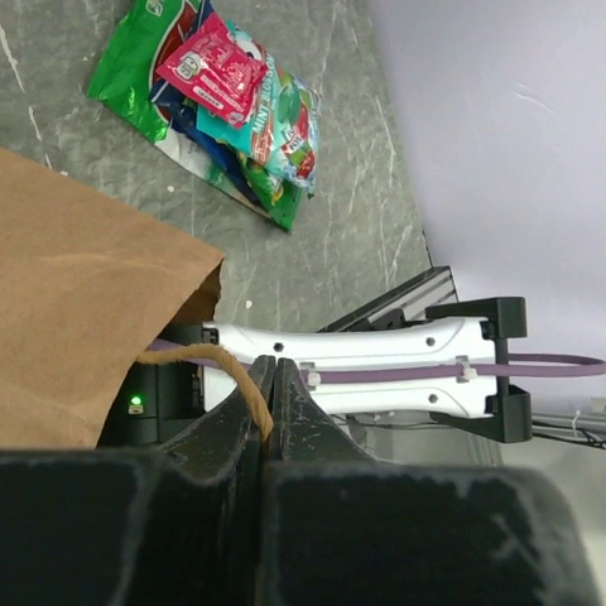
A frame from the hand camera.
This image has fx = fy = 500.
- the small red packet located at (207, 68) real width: 0.086 m.
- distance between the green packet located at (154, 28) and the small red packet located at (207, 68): 0.082 m.
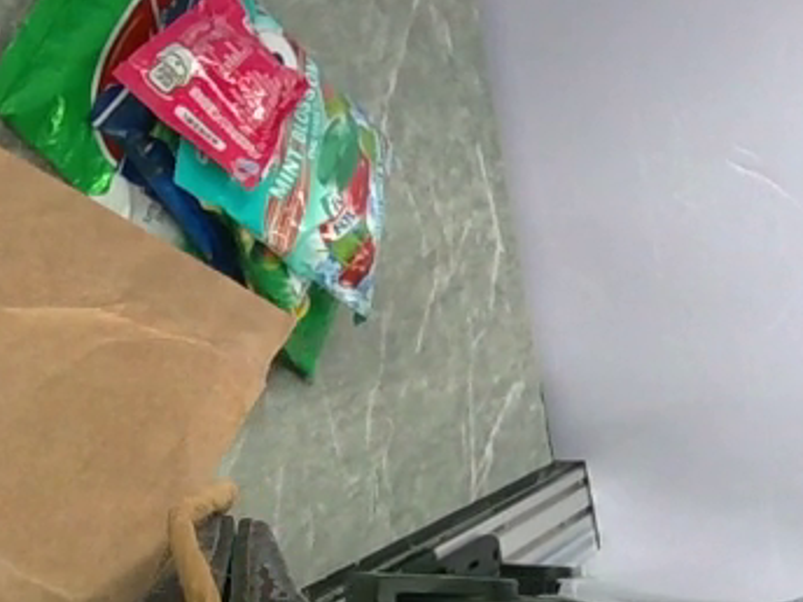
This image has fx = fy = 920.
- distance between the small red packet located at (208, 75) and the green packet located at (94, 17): 0.078 m.
